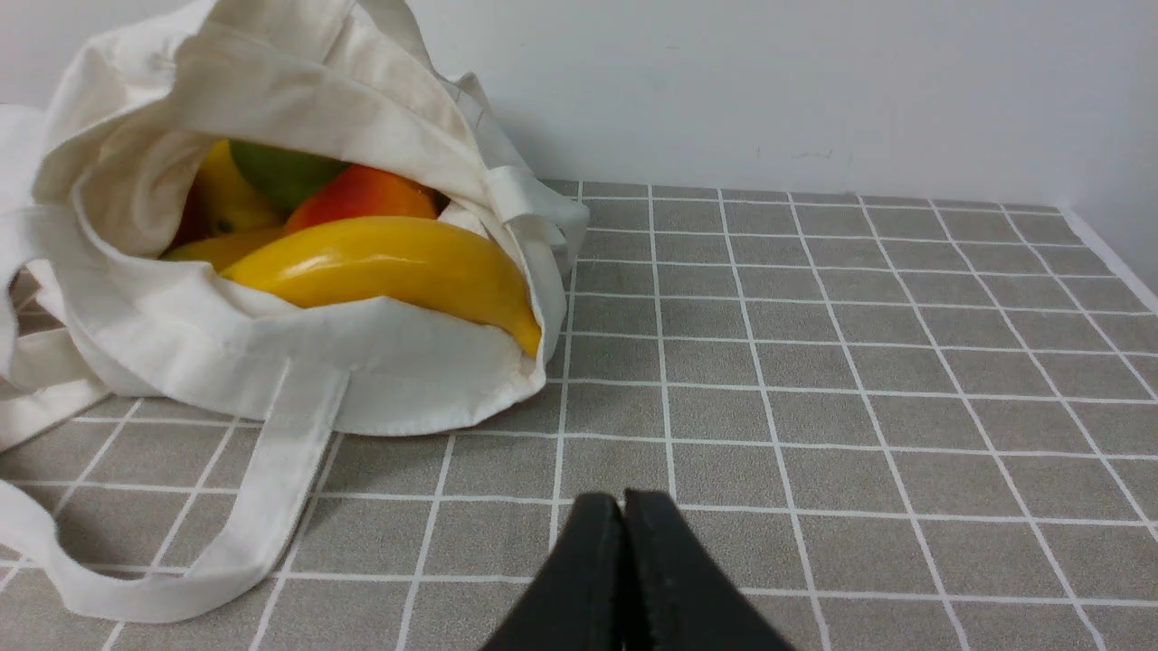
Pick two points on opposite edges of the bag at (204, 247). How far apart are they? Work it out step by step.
Real size ~ 17.7 cm
Endpoints: (76, 59), (330, 431)
Size in pixels = sqrt((330 - 76)**2 + (431 - 59)**2) = 450 px
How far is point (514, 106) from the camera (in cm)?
57.4
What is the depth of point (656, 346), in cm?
44.3
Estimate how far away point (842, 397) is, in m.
0.410
